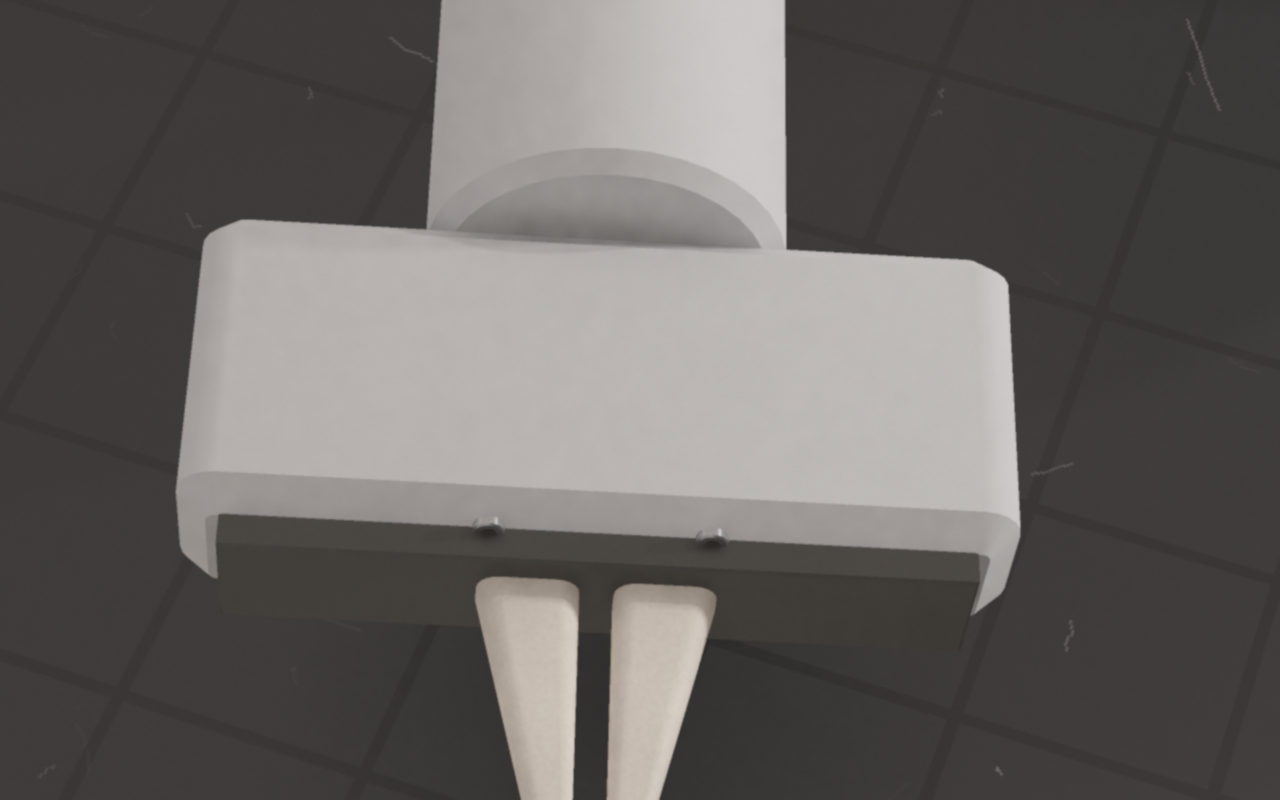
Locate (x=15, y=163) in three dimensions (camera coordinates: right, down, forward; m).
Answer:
(-0.150, -0.057, 0.831)

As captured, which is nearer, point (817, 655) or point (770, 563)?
point (770, 563)

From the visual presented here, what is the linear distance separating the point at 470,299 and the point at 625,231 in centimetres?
2.9

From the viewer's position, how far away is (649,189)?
54.7 cm

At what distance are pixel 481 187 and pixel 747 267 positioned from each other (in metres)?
0.044

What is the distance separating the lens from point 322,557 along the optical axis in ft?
1.713

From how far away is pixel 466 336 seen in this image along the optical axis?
21.25 inches

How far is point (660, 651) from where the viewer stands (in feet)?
1.710

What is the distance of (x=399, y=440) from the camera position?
1.733ft

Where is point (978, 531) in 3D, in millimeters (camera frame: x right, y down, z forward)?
(52, 20, 529)

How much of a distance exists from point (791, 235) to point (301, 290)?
29.1cm

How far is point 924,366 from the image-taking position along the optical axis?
1.780 feet

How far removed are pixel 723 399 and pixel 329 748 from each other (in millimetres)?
232

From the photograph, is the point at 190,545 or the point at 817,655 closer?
the point at 190,545

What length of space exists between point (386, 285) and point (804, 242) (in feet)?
0.936

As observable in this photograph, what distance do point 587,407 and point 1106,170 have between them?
0.325m

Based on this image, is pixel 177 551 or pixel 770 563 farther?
pixel 177 551

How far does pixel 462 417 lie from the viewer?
1.743ft

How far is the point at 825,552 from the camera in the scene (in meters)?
0.527

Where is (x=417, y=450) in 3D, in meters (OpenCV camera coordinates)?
(-0.034, 0.008, 0.527)

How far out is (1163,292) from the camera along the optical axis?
2.656 feet
